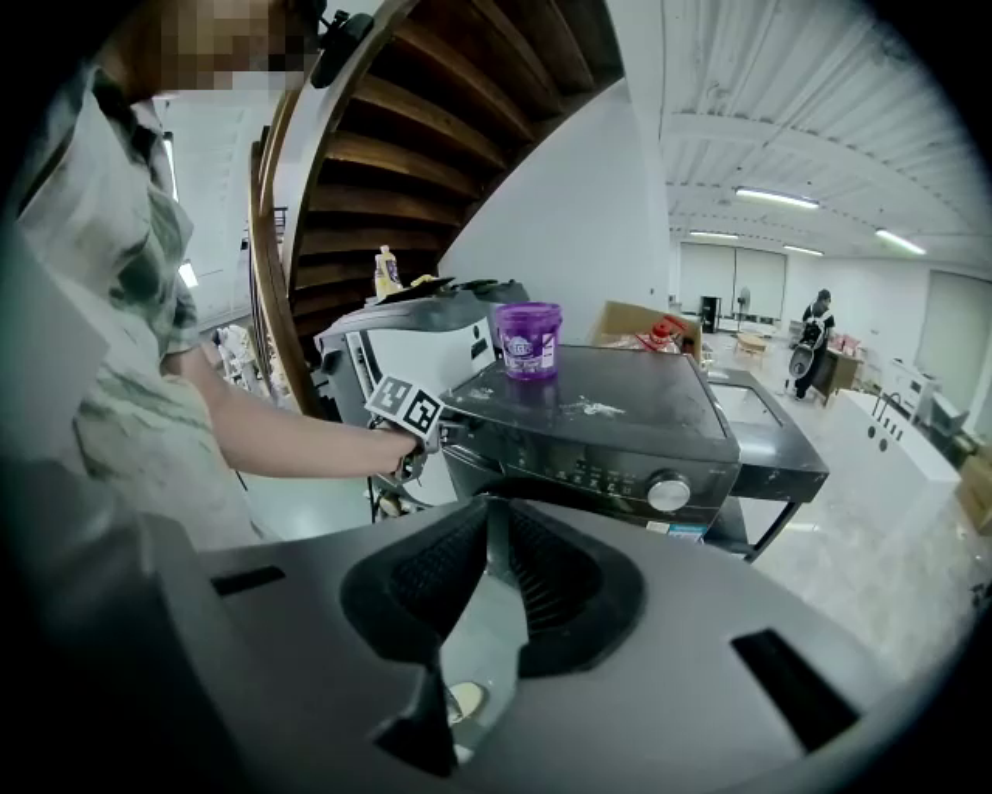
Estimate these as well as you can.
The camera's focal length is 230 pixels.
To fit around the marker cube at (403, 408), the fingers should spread 6 cm.
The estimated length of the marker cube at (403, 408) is 10 cm.
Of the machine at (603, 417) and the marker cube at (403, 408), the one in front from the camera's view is the marker cube.
